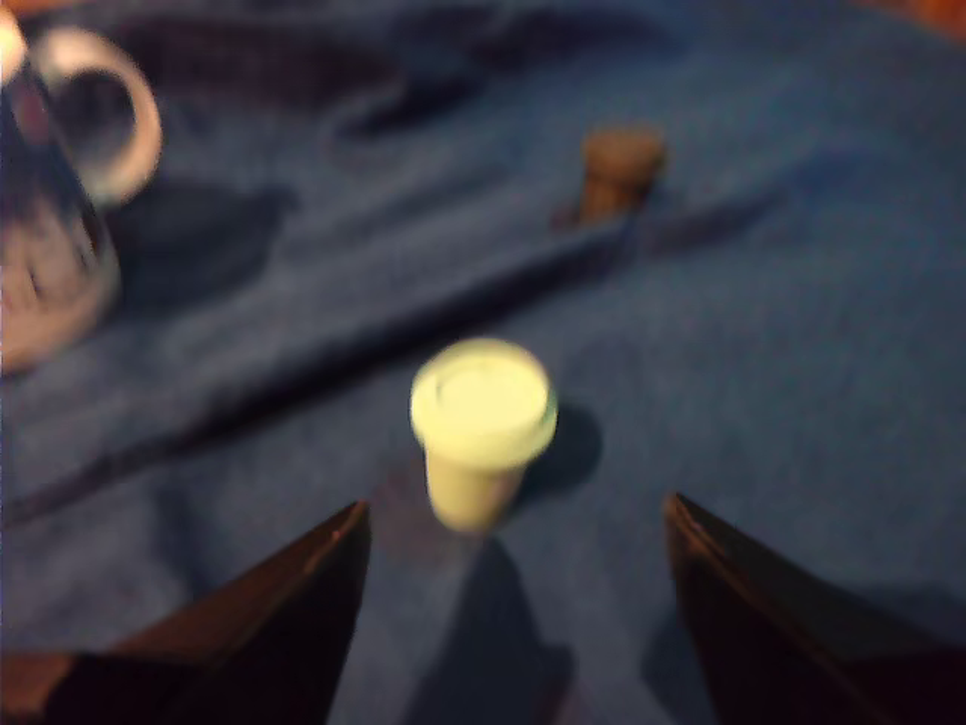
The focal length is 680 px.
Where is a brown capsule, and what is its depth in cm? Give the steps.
Position in the image: (621, 168)
Edges: (623, 129), (623, 213)
Apparent size = 213 - 129 = 84 px
Real size ≈ 3.5 cm
Depth = focal length · real size / apparent size = 680 · 3.5 / 84 = 28.3 cm
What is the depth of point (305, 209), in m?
0.292
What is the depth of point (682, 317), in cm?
25.7
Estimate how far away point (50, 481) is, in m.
0.179
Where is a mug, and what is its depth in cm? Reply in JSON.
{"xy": [53, 225], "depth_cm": 20.2}
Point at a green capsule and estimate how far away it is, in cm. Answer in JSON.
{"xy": [483, 425], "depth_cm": 16.1}
